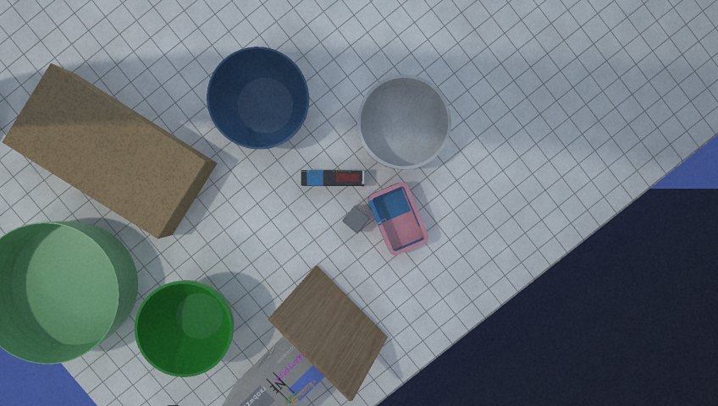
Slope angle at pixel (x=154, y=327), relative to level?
64°.
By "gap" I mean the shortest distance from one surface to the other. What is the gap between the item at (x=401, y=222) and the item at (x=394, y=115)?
1.3 centimetres.
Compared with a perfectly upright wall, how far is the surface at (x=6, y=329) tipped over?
3°.
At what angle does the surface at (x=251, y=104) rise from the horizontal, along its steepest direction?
0°.
